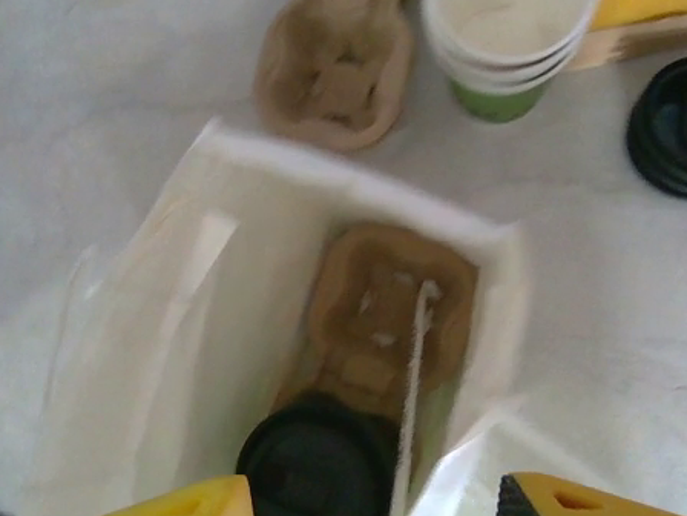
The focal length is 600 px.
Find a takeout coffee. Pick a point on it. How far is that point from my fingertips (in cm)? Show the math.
Where the fingertips would meet: pixel (376, 507), depth ≈ 9.3 cm
Takeout coffee: pixel (321, 478), depth ≈ 31.7 cm
Ahead = object depth − fingertip depth = 31.7 − 9.3 = 22.4 cm
Right of the fingertips ≈ -2.6 cm
Down from the fingertips ≈ 6.9 cm
Straight-line distance = √(ahead² + right² + down²) = √(22.4² + (-2.6)² + 6.9²) = 23.6 cm
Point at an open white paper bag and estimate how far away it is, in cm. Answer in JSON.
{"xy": [175, 340], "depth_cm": 24.7}
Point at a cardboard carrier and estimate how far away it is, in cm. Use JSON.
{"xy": [382, 301], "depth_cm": 44.2}
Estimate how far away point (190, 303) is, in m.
0.24
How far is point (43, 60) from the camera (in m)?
0.51
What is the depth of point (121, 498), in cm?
23.8
